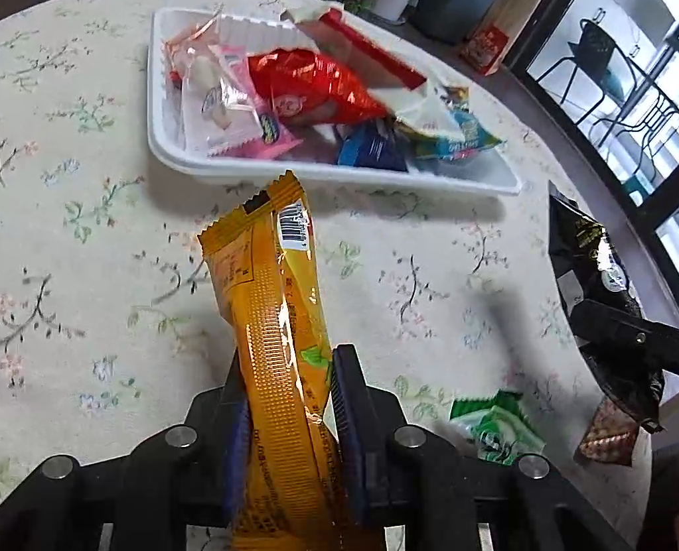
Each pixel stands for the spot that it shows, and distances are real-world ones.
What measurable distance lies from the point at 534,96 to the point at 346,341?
8.986ft

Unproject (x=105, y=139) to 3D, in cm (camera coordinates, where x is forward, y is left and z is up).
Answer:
(19.5, 13.0, 7.6)

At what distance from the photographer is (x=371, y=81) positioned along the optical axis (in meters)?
0.255

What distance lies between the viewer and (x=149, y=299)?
0.160m

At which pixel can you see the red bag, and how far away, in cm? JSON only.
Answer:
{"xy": [314, 89], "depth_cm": 22.1}

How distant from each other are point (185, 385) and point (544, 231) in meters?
0.317

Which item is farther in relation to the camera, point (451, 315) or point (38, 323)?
point (451, 315)

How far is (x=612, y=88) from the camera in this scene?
2072mm

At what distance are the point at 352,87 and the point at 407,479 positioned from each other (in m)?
0.225

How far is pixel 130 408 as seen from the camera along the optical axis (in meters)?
0.133

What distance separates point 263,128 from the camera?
0.740 ft

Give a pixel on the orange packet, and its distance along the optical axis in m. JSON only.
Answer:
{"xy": [275, 334], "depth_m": 0.108}

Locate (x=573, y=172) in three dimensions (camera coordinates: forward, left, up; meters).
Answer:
(1.845, -1.232, 0.511)

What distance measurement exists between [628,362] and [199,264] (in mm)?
210

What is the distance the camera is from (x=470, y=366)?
0.215 metres

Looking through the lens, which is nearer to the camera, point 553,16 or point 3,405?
point 3,405

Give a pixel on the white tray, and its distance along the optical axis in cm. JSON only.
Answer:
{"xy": [340, 171], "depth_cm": 21.5}

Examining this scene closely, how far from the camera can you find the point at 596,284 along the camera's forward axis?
178 mm

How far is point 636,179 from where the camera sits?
1976 millimetres
